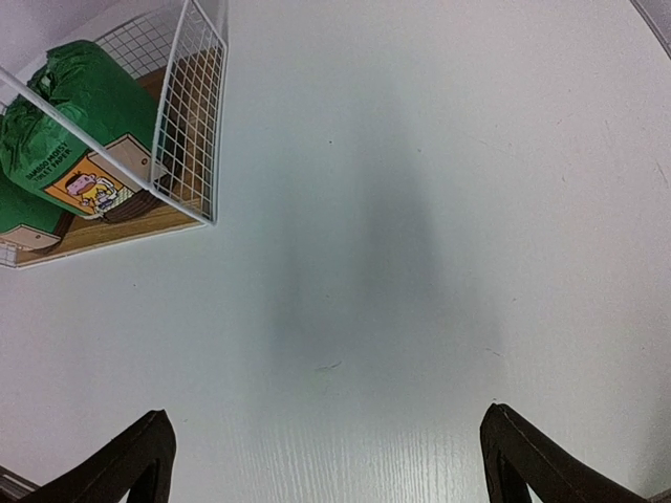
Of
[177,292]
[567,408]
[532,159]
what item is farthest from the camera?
[177,292]

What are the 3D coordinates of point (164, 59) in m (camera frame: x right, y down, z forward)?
(-0.177, -0.208, 0.323)

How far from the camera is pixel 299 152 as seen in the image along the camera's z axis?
0.271 m

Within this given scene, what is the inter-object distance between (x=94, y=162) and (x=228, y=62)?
181 millimetres

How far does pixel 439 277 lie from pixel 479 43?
0.210 metres

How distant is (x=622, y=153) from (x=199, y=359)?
36.6 centimetres

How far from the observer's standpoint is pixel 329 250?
24.7 centimetres

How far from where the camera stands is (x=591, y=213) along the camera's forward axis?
210 mm

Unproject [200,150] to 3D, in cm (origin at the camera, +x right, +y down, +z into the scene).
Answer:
(-10.6, -8.5, 28.1)

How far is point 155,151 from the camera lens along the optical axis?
0.665 ft

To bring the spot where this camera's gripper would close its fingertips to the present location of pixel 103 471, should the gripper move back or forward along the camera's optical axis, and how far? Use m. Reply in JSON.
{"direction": "back", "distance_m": 0.034}

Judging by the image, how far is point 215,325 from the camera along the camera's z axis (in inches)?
9.98

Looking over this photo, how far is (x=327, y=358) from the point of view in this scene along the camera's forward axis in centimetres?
23.1

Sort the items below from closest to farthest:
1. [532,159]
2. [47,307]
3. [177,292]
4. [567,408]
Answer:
[567,408] → [532,159] → [177,292] → [47,307]

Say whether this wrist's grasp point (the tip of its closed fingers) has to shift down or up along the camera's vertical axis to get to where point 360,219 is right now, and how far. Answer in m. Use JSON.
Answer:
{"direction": "up", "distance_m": 0.075}

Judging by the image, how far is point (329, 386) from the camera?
226mm

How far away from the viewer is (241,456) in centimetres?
22.7

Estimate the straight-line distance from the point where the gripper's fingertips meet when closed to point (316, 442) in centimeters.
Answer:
14.7

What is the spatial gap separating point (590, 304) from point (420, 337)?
12.2 centimetres

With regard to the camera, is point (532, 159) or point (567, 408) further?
point (532, 159)

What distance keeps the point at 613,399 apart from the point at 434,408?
0.431ft

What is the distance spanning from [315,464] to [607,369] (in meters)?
0.211

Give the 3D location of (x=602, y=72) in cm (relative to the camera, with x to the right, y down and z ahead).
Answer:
(24.4, -16.0, 22.8)

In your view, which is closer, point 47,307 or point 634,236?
point 634,236

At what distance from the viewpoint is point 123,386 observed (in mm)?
261

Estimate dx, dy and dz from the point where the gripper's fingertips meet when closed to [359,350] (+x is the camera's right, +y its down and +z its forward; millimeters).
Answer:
(21, 12, 134)
